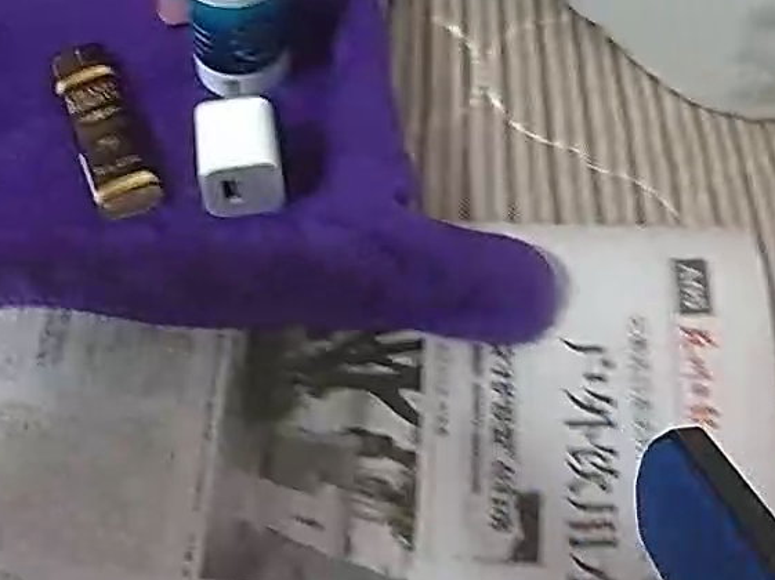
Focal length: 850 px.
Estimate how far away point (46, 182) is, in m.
0.301
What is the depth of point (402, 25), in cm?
34.4
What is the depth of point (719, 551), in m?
0.081
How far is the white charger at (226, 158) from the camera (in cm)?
27.7
